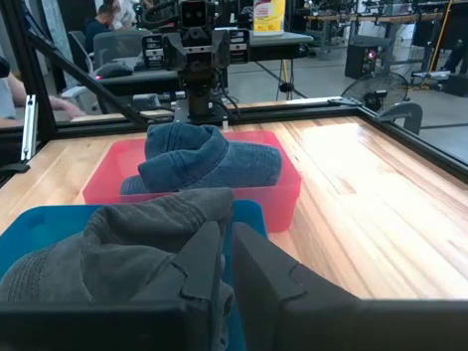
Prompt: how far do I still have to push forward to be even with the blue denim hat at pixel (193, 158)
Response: The blue denim hat at pixel (193, 158) is 28 cm ahead.

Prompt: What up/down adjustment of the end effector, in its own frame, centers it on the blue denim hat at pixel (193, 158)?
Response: The gripper's vertical error to the blue denim hat at pixel (193, 158), expressed in its own frame, is 6 cm down.

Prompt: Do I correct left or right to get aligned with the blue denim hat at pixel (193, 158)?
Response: Hmm, left.

